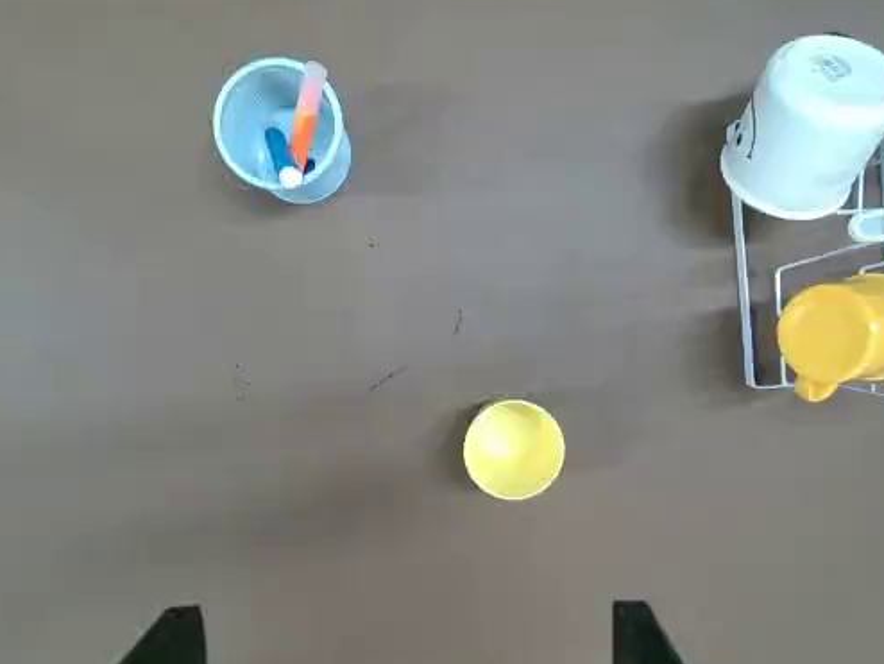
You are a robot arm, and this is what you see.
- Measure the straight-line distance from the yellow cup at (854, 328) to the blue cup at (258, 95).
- 44.0 centimeters.
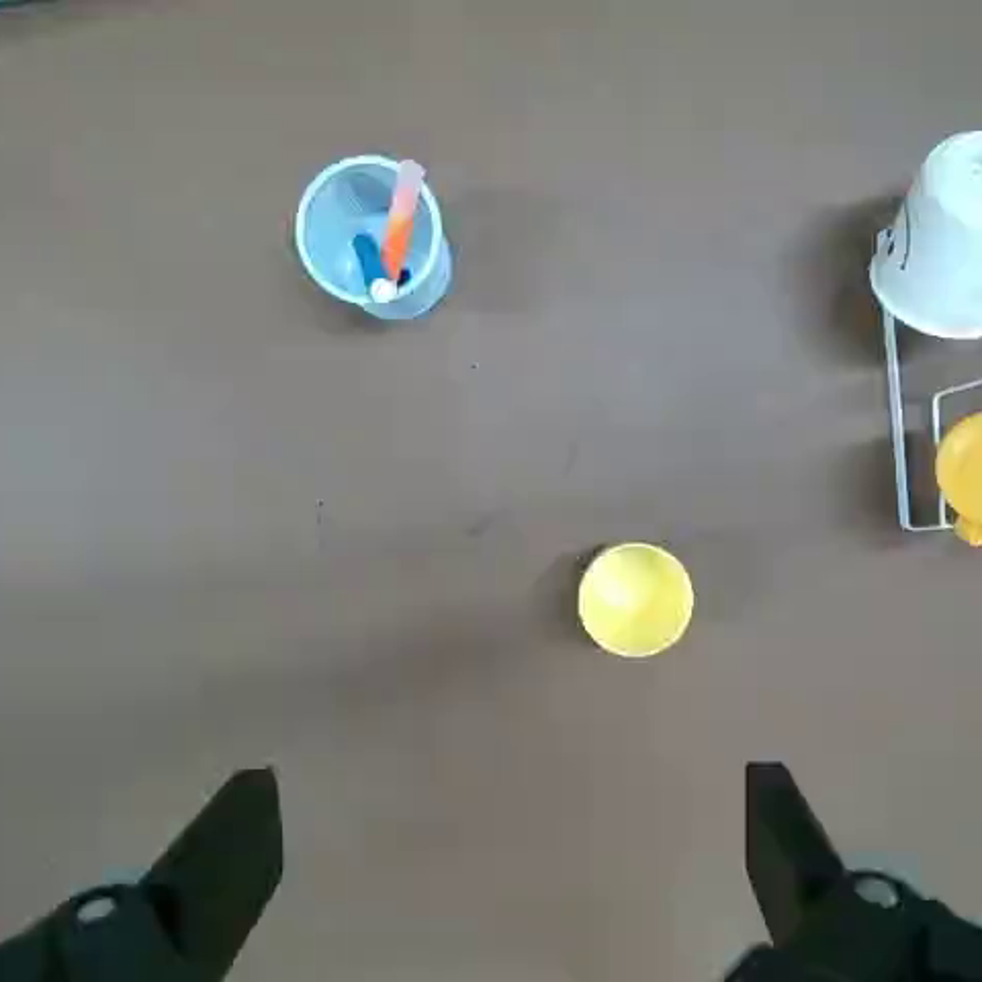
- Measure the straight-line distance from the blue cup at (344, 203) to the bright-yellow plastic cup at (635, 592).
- 32.3 centimeters.
